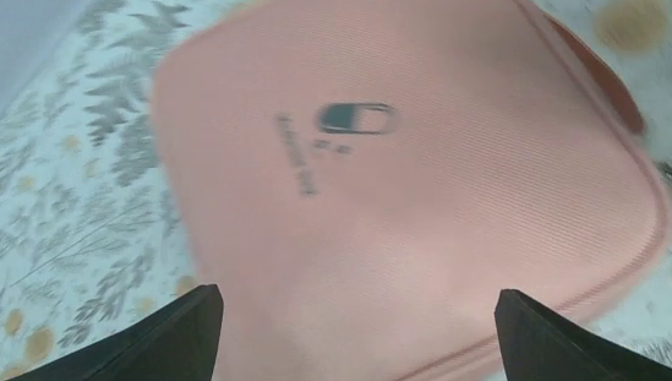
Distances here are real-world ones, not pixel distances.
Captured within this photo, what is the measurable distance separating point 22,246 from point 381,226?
385 millimetres

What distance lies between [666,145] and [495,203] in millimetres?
154

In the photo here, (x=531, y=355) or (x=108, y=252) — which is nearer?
(x=531, y=355)

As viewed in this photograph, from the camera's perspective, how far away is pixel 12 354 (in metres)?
0.439

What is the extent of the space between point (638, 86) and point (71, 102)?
1.602 ft

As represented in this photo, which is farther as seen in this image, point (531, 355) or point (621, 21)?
point (621, 21)

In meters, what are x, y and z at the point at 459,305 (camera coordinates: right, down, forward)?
(0.053, 0.049, 0.218)

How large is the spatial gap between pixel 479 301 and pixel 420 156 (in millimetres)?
72

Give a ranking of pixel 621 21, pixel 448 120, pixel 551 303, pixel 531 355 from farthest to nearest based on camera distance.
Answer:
pixel 621 21 → pixel 448 120 → pixel 551 303 → pixel 531 355

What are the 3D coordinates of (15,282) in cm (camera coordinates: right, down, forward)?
(-27.8, 8.1, 46.8)

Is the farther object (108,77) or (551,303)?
(108,77)

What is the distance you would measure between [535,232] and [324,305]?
98 mm

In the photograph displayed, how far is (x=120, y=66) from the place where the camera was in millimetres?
519

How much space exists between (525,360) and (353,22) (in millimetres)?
217

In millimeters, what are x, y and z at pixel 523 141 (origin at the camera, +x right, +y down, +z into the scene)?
(83, -22, 231)

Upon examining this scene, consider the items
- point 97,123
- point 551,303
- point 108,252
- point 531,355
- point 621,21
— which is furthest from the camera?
point 97,123

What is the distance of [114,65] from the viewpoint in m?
0.524

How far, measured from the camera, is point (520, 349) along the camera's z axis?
122mm

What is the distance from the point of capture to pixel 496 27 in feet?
0.836

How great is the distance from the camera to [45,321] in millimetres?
438

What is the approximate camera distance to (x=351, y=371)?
22.1 cm

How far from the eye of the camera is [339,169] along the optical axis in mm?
258

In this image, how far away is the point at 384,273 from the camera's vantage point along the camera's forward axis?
232 millimetres
